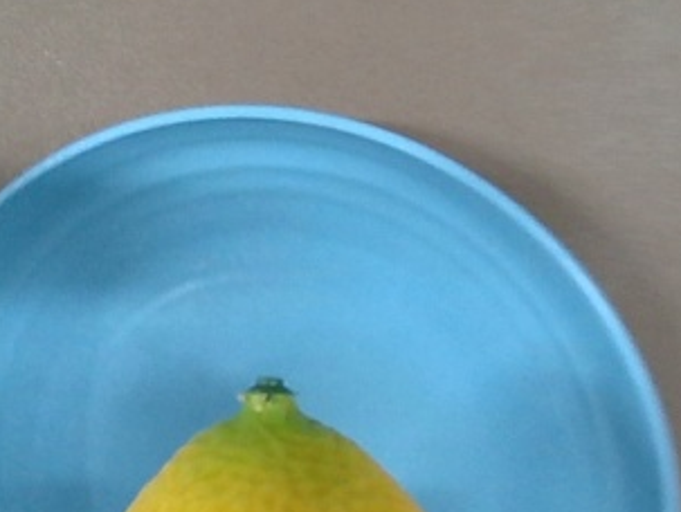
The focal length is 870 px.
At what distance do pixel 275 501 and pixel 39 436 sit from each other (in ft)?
0.431

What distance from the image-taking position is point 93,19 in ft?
0.751

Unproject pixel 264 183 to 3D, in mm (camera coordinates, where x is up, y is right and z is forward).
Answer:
(17, -19, 214)

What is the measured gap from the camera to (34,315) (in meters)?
0.227

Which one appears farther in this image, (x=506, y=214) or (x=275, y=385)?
(x=506, y=214)

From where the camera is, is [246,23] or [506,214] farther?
[246,23]

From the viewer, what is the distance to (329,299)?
0.719ft

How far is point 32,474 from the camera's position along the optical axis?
0.236m

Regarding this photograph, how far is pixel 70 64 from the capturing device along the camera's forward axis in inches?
9.12

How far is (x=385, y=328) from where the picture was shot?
0.217 m

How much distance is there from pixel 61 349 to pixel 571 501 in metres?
0.137

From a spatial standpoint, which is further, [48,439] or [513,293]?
[48,439]

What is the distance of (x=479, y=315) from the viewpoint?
0.209m

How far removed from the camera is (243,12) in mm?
221

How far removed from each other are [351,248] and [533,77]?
5.9 cm

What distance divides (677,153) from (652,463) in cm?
7.2

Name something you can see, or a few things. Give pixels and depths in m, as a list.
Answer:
- blue plate (385, 315): 0.216 m

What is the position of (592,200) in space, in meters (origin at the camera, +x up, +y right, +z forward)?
(0.013, 0.061, 0.210)
